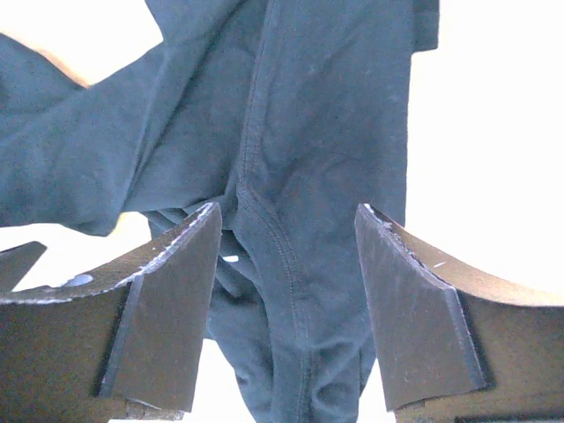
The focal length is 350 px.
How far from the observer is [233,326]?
24.9cm

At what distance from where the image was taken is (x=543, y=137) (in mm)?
209

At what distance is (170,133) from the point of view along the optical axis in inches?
9.29

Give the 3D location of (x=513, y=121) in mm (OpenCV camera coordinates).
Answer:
(140, -47, 212)

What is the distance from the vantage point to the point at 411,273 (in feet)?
0.280

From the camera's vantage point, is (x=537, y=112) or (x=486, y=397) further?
(x=537, y=112)

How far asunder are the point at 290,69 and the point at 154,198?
0.128 metres

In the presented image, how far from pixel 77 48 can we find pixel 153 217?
0.157 meters

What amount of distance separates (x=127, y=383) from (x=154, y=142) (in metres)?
0.186

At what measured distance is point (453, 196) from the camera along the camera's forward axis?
22.6 centimetres

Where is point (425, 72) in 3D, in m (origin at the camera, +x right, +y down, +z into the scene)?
(0.088, -0.081, 0.222)

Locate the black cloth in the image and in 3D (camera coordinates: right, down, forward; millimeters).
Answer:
(308, 132), at (13, -44, 226)

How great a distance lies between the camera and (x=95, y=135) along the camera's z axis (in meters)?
0.238

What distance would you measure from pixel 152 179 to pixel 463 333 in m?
0.219

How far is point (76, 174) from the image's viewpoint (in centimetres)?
24.2

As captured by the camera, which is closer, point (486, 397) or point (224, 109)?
point (486, 397)

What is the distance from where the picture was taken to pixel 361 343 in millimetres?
219
